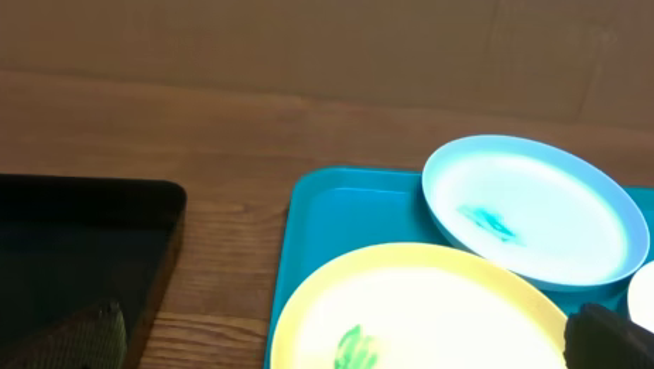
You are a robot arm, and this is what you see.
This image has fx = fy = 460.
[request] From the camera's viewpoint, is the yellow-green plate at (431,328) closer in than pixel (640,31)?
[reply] Yes
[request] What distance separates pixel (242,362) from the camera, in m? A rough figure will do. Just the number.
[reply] 0.28
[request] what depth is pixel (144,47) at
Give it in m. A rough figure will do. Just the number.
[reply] 0.62
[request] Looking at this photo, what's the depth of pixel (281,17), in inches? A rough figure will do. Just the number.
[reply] 23
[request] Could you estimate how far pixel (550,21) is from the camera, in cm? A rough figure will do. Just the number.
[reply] 56
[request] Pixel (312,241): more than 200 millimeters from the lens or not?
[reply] Yes
